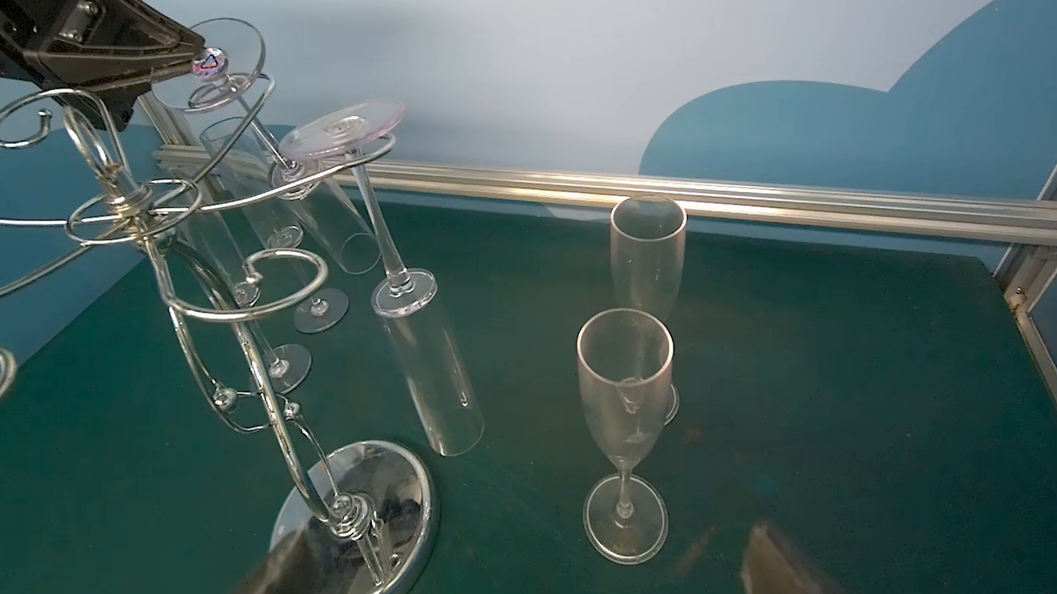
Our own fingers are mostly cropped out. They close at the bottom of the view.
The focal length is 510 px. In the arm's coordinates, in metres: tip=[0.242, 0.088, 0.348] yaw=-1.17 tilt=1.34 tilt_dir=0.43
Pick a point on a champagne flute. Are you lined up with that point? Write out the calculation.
Champagne flute: pixel (624, 341)
Where the gripper would land if it went straight down: below the image
Error right in the image ≈ 0.049 m
Error up in the image ≈ 0.168 m
Image right, in the arm's axes = (cos(yaw), sin(yaw)) = (cos(-1.17), sin(-1.17)) = (0.390, -0.921)
Image up, in the arm's axes = (-sin(yaw), cos(yaw)) = (0.921, 0.390)
Move = error right × image right + error up × image up = 0.049 × (0.390, -0.921) + 0.168 × (0.921, 0.390) = (0.174, 0.020) m
New position = tip + move = (0.242, 0.088) + (0.174, 0.020) = (0.416, 0.108) m
Distance to move = √(0.174² + 0.020²) = 0.175 m
Lined up (within 0.02 m)? 0.175 ≥ 0.02, so no
